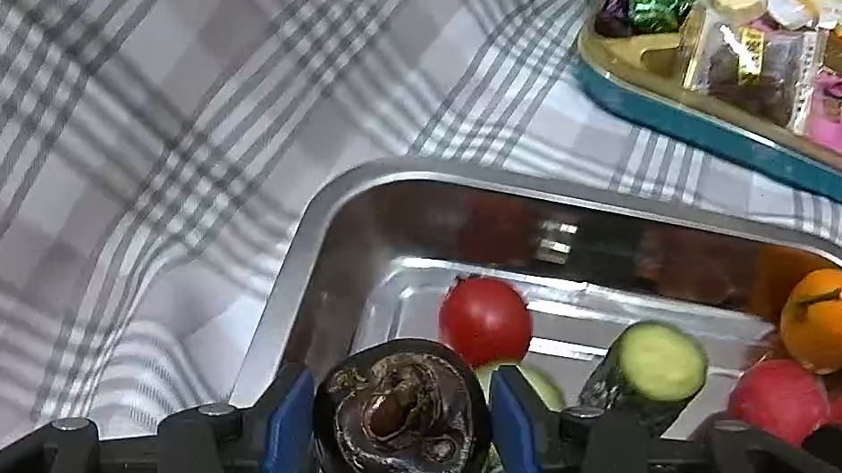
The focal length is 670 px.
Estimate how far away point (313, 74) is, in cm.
29.3
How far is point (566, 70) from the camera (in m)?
0.374
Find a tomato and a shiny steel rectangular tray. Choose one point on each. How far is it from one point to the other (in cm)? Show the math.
Tomato: pixel (487, 326), depth ≈ 22.6 cm
Shiny steel rectangular tray: pixel (388, 236), depth ≈ 26.7 cm
Difference in the image plane ≈ 4.6 cm
Depth difference = 26.7 - 22.6 = 4.1 cm
Straight-line distance = √(difference in the image plane² + depth difference²) = √(4.6² + 4.1²) = 6.2 cm
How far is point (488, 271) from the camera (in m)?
0.274
